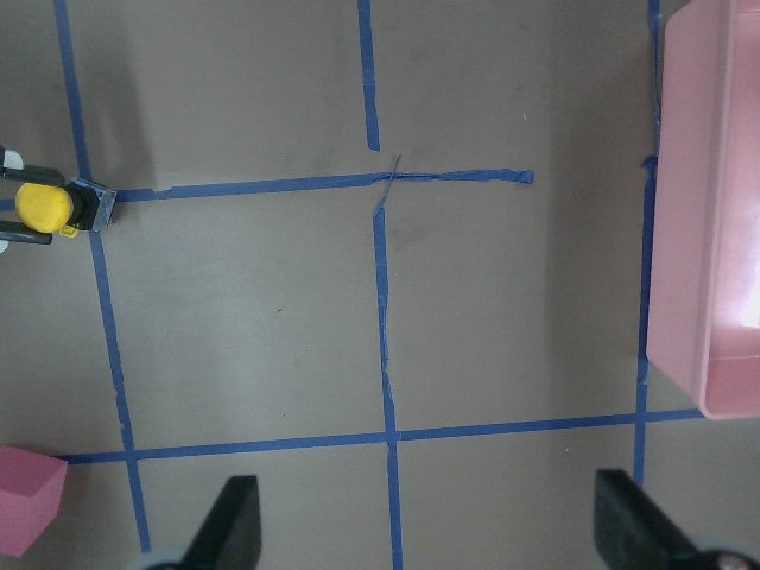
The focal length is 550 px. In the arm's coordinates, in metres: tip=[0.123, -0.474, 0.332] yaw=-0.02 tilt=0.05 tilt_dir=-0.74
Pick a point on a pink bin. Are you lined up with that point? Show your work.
Pink bin: pixel (705, 264)
Where the gripper would land: (386, 302)
Offset right in the picture: about 0.227 m
Offset up in the picture: about 0.038 m
Picture right, in the arm's axes = (cos(yaw), sin(yaw)) = (cos(-0.02), sin(-0.02)) = (1.000, -0.020)
Picture up, in the arm's axes = (-sin(yaw), cos(yaw)) = (0.020, 1.000)
Move = offset right * picture right + offset up * picture up = 0.227 * (1.000, -0.020) + 0.038 * (0.020, 1.000) = (0.228, 0.033) m
New position = tip + move = (0.123, -0.474) + (0.228, 0.033) = (0.351, -0.441) m
Distance to move = sqrt(0.228^2 + 0.033^2) = 0.230 m
Lined up (within 0.02 m)? 0.230 >= 0.02, so no
